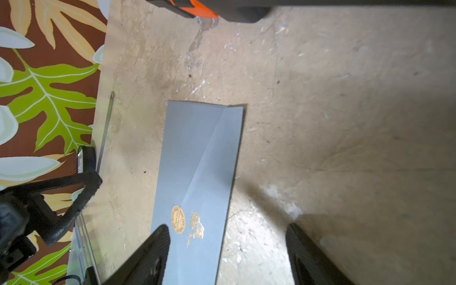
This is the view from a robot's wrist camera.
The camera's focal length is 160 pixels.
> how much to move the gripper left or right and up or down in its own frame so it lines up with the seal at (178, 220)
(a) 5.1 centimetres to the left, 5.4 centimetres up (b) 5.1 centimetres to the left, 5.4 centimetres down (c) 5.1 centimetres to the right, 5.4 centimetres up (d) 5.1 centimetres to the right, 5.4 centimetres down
(b) 5.1 centimetres to the left, 5.4 centimetres down
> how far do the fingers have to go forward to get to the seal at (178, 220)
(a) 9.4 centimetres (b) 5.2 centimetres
(b) 5.2 centimetres
